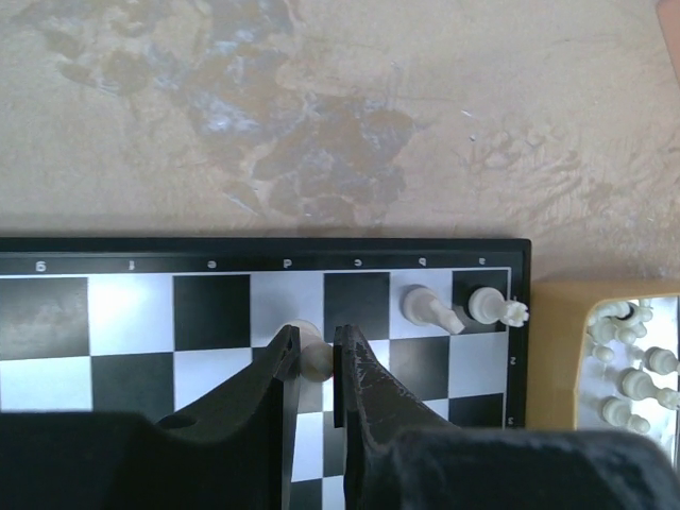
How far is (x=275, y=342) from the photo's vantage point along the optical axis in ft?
0.407

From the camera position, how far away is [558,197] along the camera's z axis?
0.250 m

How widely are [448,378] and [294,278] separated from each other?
91 mm

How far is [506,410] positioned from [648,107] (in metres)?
0.194

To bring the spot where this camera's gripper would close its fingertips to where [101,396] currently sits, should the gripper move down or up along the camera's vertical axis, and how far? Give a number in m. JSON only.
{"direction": "down", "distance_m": 0.030}

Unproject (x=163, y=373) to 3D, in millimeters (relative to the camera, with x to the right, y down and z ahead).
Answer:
(-73, 49, 188)

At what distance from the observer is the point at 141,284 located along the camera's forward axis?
0.605ft

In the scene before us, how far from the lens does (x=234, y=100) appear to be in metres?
0.205

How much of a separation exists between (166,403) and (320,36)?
0.176 metres

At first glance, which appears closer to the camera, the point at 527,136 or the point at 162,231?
the point at 162,231

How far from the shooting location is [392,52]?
0.222 m

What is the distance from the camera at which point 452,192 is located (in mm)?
234

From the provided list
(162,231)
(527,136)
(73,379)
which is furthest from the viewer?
(527,136)

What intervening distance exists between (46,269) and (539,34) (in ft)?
0.853

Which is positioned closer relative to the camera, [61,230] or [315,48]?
[61,230]

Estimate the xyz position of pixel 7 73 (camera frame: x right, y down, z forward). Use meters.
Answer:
(-0.132, -0.072, 0.184)

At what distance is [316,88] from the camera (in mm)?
214

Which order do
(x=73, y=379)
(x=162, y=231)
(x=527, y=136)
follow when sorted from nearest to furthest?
(x=73, y=379) < (x=162, y=231) < (x=527, y=136)

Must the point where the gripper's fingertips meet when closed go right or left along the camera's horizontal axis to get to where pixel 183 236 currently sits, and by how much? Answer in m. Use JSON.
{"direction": "left", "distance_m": 0.060}

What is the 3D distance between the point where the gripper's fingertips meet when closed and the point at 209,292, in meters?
0.066

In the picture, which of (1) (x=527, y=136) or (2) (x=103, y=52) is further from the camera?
(1) (x=527, y=136)

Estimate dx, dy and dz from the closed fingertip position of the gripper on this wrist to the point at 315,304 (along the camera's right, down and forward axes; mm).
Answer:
(-6, -5, 54)

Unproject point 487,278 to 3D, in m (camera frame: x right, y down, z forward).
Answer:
(0.072, 0.012, 0.223)

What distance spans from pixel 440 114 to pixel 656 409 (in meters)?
0.222

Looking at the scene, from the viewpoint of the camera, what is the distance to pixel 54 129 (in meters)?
0.189

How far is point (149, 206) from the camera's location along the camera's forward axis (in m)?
0.199

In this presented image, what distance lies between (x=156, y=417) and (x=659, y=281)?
0.270 meters
